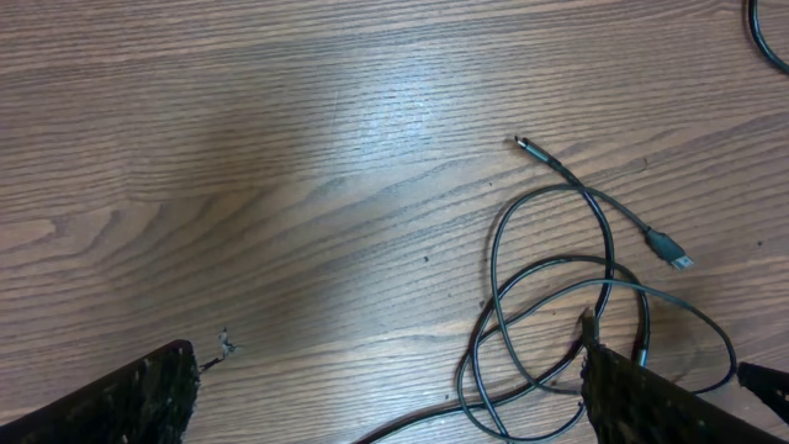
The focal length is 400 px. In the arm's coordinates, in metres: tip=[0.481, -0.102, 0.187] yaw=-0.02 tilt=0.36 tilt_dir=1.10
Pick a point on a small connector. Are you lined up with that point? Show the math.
Small connector: pixel (667, 248)
Going straight down, the gripper lands at: (350, 232)
Error right in the image ≈ 0.248 m
Error up in the image ≈ -0.015 m
Image right, in the arm's axes = (cos(yaw), sin(yaw)) = (cos(-0.02), sin(-0.02)) = (1.000, -0.020)
Image up, in the arm's axes = (-sin(yaw), cos(yaw)) = (0.020, 1.000)
Move = error right * image right + error up * image up = 0.248 * (1.000, -0.020) + (-0.015) * (0.020, 1.000) = (0.248, -0.020) m
Target = tip + move = (0.481, -0.102) + (0.248, -0.020) = (0.729, -0.122) m
Distance to move = sqrt(0.248^2 + (-0.020)^2) = 0.249 m
Lined up (within 0.02 m)? 0.249 >= 0.02, so no
